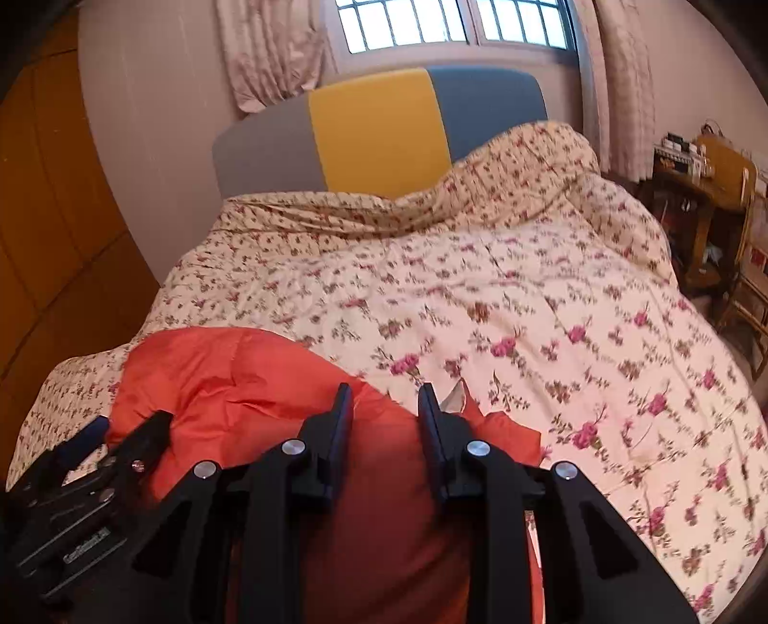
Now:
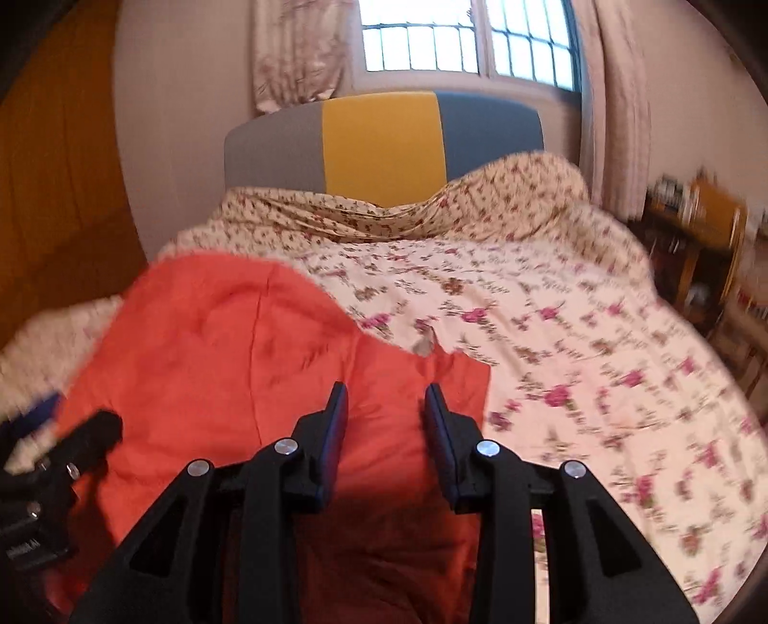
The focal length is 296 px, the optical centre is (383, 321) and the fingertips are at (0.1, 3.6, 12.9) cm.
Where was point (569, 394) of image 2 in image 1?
[596, 431]
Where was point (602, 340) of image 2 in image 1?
[629, 361]
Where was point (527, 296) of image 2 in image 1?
[554, 315]
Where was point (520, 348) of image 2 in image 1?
[551, 383]
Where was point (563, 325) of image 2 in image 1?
[591, 348]
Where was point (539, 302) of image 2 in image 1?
[566, 321]
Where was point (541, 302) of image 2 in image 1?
[568, 321]
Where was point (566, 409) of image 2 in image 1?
[593, 448]
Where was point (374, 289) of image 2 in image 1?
[398, 322]
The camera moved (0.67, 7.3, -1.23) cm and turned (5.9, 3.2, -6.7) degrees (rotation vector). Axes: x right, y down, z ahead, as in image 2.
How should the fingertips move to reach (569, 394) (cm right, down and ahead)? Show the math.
Match in image 1: (596, 431)
Lens distortion: too large to triangulate
Estimated depth ≈ 19.7 cm
Right of the camera ≈ 14.8 cm
Down from the camera ≈ 5.8 cm
From the fingertips = (right, down, depth) − fingertips = (14.8, 5.8, 19.7) − (0.1, 3.6, 12.9) = (14.7, 2.2, 6.8) cm
Between the fingers? no
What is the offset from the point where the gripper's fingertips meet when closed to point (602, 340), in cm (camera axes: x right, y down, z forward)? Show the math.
Match in image 1: (629, 361)
Lens distortion: too large to triangulate
Estimated depth ≈ 24.1 cm
Right of the camera ≈ 22.4 cm
Down from the camera ≈ 1.9 cm
From the fingertips = (right, down, depth) − fingertips = (22.4, 1.9, 24.1) − (0.1, 3.6, 12.9) = (22.3, -1.7, 11.2) cm
Between the fingers? no
